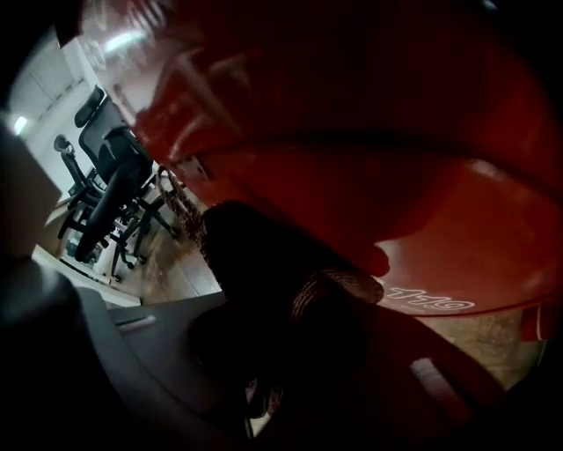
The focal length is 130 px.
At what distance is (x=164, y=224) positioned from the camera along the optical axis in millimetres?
605

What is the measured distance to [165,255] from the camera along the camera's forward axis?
1.847 feet

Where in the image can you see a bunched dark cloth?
(255, 242)

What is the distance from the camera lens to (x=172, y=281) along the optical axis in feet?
1.503

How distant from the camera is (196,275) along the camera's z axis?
441 millimetres

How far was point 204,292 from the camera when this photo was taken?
395 mm

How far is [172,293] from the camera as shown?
42.4 cm

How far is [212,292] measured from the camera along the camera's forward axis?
387 millimetres
